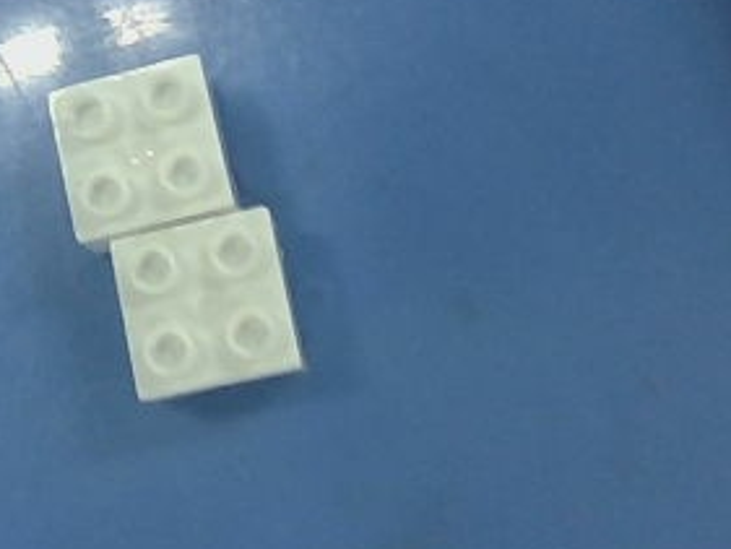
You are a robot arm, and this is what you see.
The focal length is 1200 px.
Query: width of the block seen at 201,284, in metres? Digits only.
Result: 0.031
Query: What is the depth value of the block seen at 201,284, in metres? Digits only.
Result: 0.226
